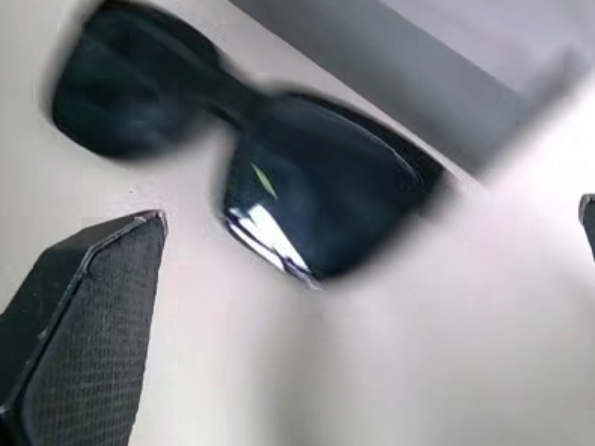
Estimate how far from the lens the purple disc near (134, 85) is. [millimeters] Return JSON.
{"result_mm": null}

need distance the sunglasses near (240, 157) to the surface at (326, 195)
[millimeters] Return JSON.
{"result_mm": 30}

